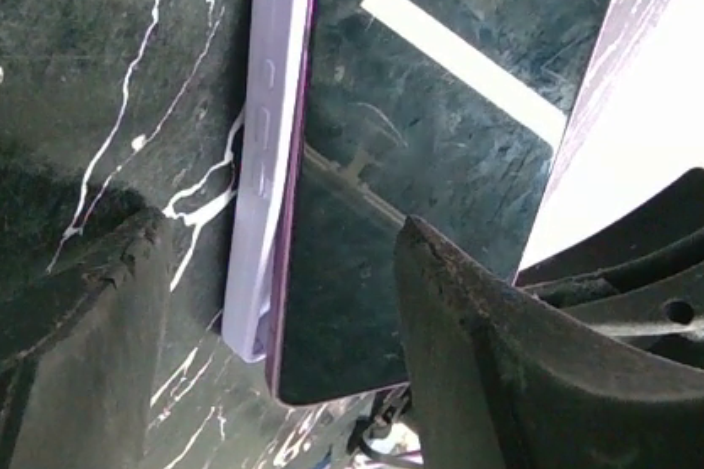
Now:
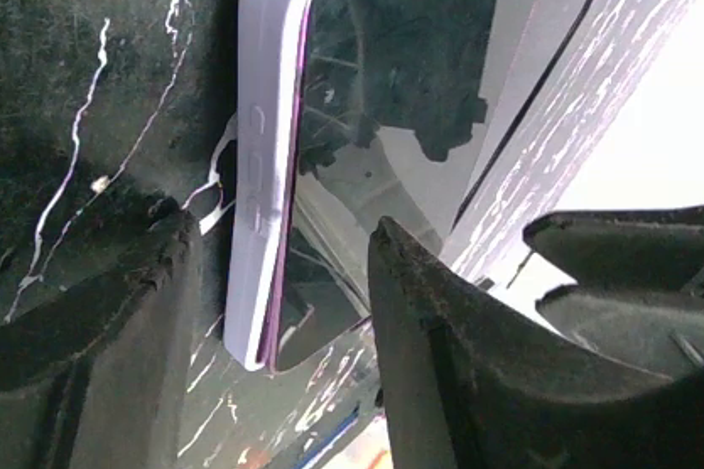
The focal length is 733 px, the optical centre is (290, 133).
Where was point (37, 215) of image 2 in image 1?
[86, 163]
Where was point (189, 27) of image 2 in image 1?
[224, 0]
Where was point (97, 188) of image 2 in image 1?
[136, 145]
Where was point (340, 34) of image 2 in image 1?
[348, 8]
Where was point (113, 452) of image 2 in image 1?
on the gripper
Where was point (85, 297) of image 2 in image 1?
on the gripper
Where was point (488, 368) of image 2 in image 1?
on the gripper
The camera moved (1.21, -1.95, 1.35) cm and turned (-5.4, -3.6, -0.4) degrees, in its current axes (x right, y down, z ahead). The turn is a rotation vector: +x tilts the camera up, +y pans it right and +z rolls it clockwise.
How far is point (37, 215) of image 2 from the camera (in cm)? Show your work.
Same point in image 1: (86, 163)
Lens distortion: small
With the camera's turn undone = (86, 163) rotated by (5.4, 3.6, 0.4) degrees = (135, 93)
Disparity in y = 93 − 215 = -122 px
Pixels from centre = 93 − 133 = -40 px
Depth = (focal length × move down − pixels from centre × move ahead) / disparity = (733 × (-1.95) − (-40) × 1.35) / (-122) = (-1429.35 − (-54)) / (-122) = -1375.35 / (-122) = 11.3 cm
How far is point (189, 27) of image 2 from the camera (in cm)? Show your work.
Same point in image 1: (224, 0)
Lens distortion: small
With the camera's turn undone = (224, 0) rotated by (5.4, 3.6, 0.4) degrees = (271, -73)
Disparity in y = -73 − 27 = -100 px
Pixels from centre = -73 − 133 = -206 px
Depth = (focal length × move down − pixels from centre × move ahead) / disparity = (733 × (-1.95) − (-206) × 1.35) / (-100) = (-1429.35 − (-278.1)) / (-100) = -1151.25 / (-100) = 11.5 cm
